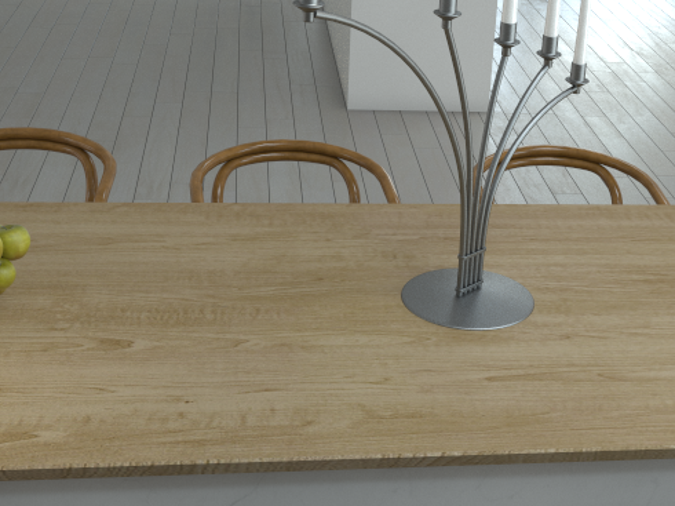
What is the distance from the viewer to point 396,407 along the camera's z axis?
2.05 m

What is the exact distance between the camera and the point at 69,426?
6.50 ft

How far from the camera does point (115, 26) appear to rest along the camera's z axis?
282 inches

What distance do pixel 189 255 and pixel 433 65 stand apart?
3.56 metres

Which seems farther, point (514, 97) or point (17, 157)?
point (514, 97)

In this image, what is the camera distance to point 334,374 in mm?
2142

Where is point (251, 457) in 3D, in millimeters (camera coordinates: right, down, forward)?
(-130, 312, 1914)

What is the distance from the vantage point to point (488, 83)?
5.96 meters

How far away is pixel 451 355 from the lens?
2212 mm

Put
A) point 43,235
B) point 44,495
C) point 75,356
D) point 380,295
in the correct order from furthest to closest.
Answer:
point 43,235
point 380,295
point 75,356
point 44,495

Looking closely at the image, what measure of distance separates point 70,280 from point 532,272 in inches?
36.4

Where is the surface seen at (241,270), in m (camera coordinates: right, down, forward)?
(-0.19, 0.04, 2.50)

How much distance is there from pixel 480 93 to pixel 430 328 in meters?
3.83

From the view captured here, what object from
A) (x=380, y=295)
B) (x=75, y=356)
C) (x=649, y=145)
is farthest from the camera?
(x=649, y=145)

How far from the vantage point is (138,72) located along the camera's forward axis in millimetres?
6387

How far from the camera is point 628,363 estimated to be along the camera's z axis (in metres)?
2.20

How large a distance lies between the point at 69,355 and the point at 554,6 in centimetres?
109

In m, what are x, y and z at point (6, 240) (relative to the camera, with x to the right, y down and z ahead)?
(-0.60, -0.02, 2.28)

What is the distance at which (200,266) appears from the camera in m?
2.51

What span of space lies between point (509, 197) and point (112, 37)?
294 centimetres

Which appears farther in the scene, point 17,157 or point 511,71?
point 511,71

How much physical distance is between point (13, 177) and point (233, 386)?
10.4 feet

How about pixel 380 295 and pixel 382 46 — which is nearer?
pixel 380 295
